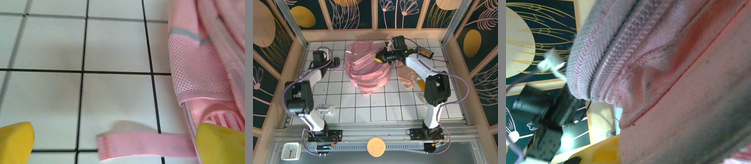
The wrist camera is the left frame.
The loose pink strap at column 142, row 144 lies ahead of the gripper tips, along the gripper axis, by 68 millimetres.
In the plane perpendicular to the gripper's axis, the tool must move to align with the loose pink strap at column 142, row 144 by 34 millimetres right and 92 millimetres down.
